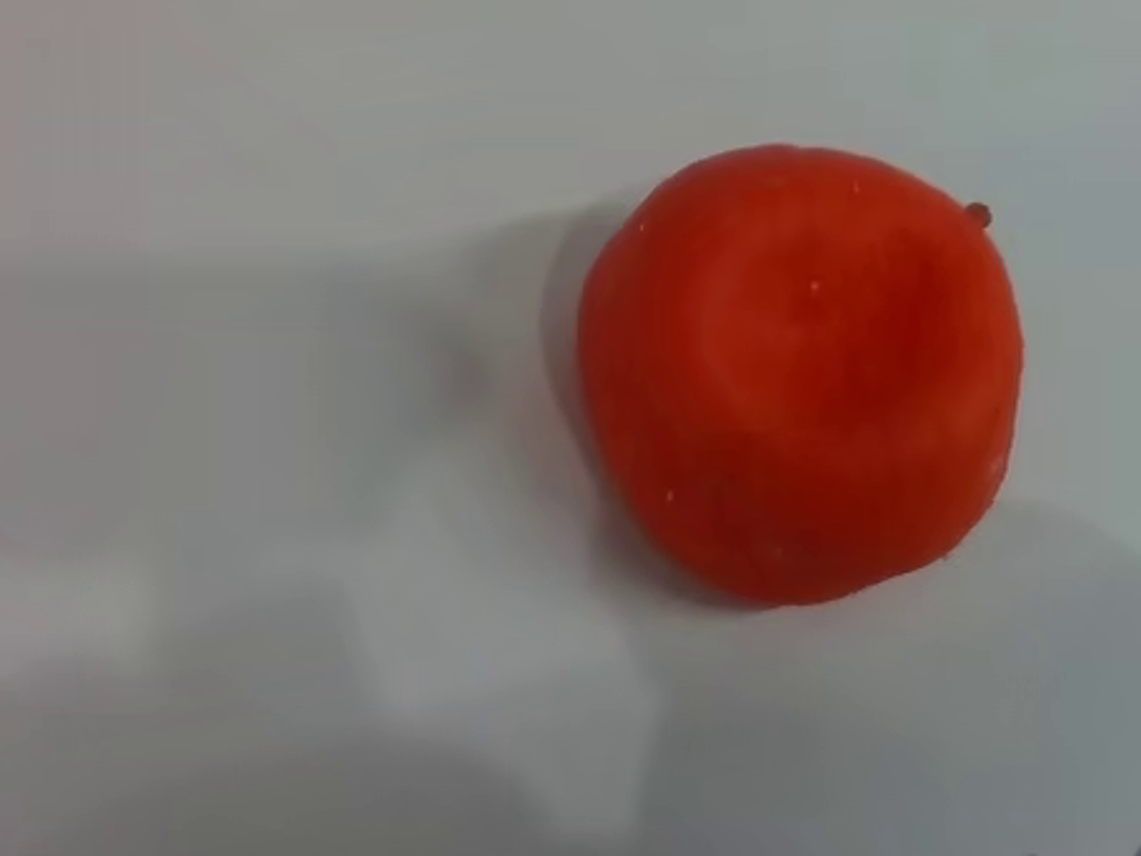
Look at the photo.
The red-orange fruit has a width of 8cm.
